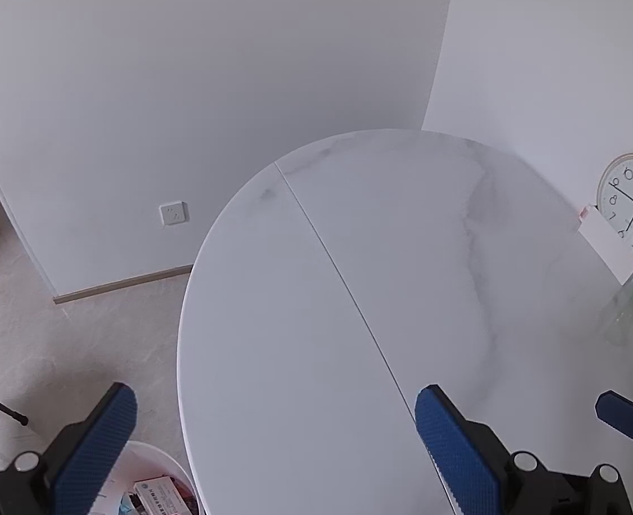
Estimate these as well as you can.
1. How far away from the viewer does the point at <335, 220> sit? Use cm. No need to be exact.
57cm
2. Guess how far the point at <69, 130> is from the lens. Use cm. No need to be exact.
81cm
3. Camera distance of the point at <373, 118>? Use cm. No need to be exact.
123cm
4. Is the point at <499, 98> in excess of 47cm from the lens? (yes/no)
Yes
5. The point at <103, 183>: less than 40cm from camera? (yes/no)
No
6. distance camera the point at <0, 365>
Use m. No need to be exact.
0.94m
